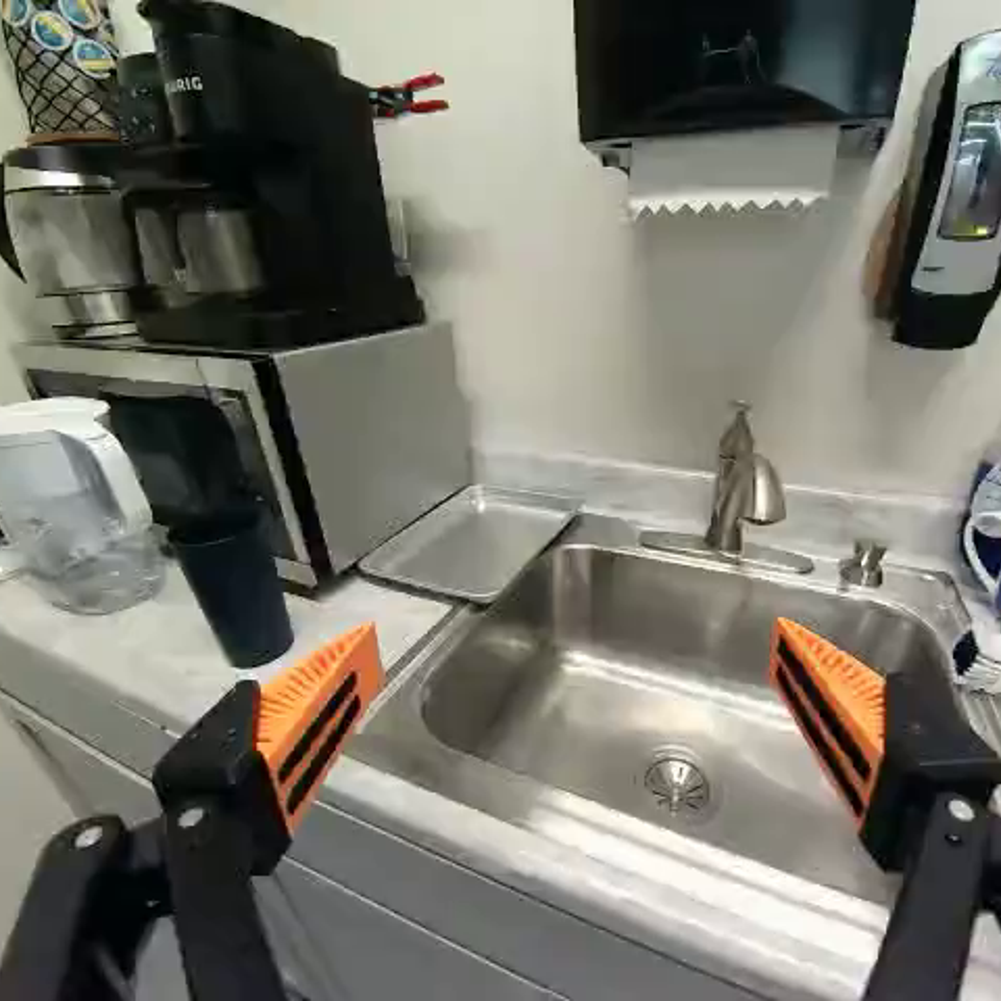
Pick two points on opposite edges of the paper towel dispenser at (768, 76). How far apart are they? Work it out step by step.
Real size ≈ 26.6 cm
Edge pixels: (578, 76), (899, 76)
Size in pixels = 899 − 578 = 321 px
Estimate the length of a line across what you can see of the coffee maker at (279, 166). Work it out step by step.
Real size ≈ 27.9 cm
Edge pixels: (124, 183), (377, 157)
Size in pixels = √((377 − 124)² + (183 − 157)²) = 254 px
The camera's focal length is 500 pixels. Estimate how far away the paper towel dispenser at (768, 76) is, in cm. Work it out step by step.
Distance = focal length × real size / size in pixels = 500 × 26.6 / 321 = 41.4 cm
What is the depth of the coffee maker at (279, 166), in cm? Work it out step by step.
Distance = focal length × real size / size in pixels = 500 × 27.9 / 254 = 54.9 cm
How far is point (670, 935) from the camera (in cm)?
33.6
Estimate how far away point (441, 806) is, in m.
0.41
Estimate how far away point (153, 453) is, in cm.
61.6
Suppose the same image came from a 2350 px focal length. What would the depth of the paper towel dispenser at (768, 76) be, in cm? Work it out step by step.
Distance = focal length × real size / size in pixels = 2350 × 26.6 / 321 = 194.7 cm
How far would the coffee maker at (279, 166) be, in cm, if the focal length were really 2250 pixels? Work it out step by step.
Distance = focal length × real size / size in pixels = 2250 × 27.9 / 254 = 247.1 cm
